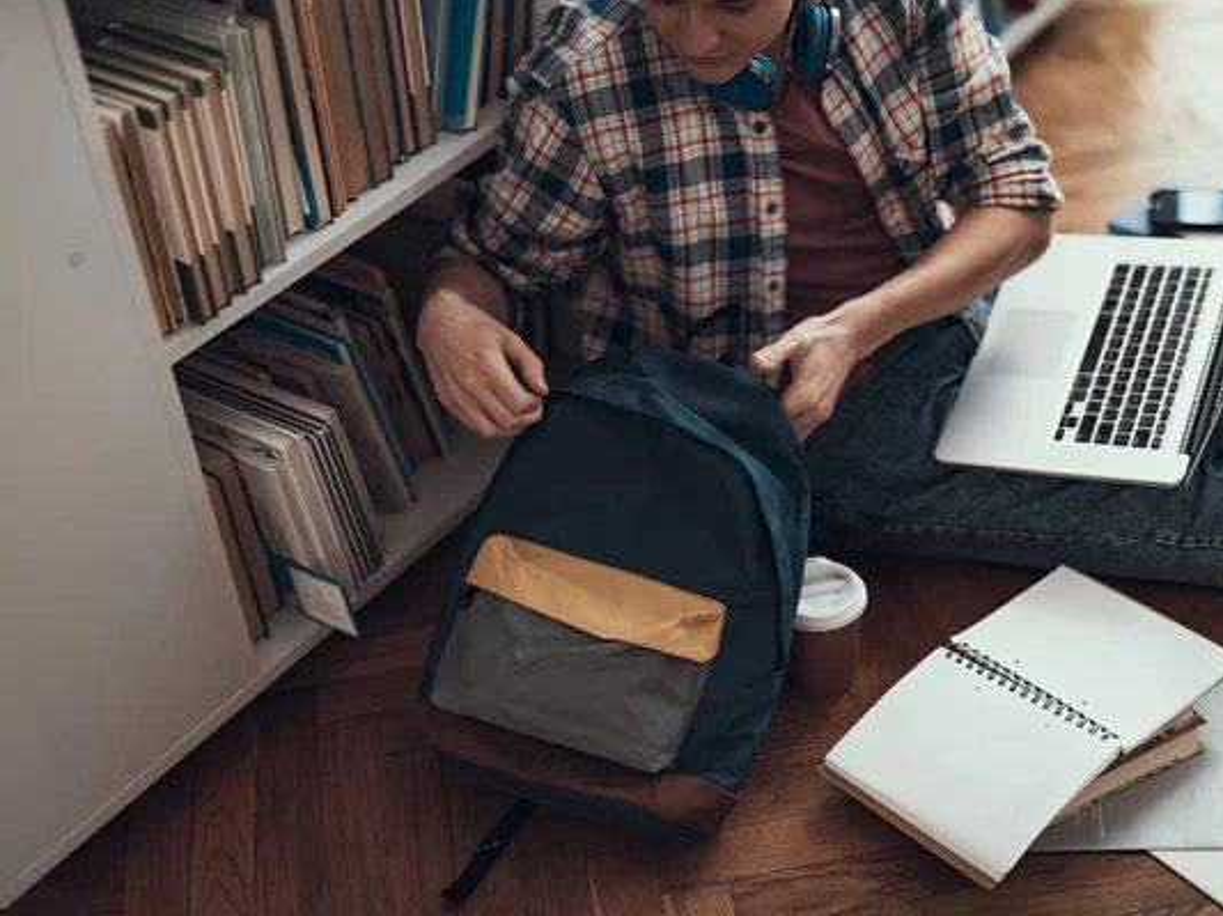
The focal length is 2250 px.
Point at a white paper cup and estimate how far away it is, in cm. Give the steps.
Location: (827, 630)
Opposite edges: (820, 696), (834, 563)
Size in the image = √((834 − 820)² + (696 − 563)²) = 134 px
Real size ≈ 11.5 cm
Depth = focal length × real size / size in the image = 2250 × 11.5 / 134 = 193.1 cm
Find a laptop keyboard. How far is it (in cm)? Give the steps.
Location: (1134, 356)
Opposite edges: (1097, 444), (1175, 267)
Size in the image = √((1175 − 1097)² + (444 − 267)²) = 193 px
Real size ≈ 17.5 cm
Depth = focal length × real size / size in the image = 2250 × 17.5 / 193 = 204.0 cm
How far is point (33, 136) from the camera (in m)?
1.585
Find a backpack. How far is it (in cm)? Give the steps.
Location: (627, 602)
Opposite edges: (457, 901), (710, 317)
Size in the image = √((710 − 457)² + (901 − 317)²) = 636 px
Real size ≈ 51.8 cm
Depth = focal length × real size / size in the image = 2250 × 51.8 / 636 = 183.3 cm
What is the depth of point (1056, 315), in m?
2.113
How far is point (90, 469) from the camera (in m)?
1.717
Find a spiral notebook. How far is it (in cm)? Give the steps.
Location: (1019, 719)
Opposite edges: (868, 806), (1180, 627)
Size in the image = √((1180 − 868)² + (806 − 627)²) = 360 px
Real size ≈ 29.8 cm
Depth = focal length × real size / size in the image = 2250 × 29.8 / 360 = 186.2 cm
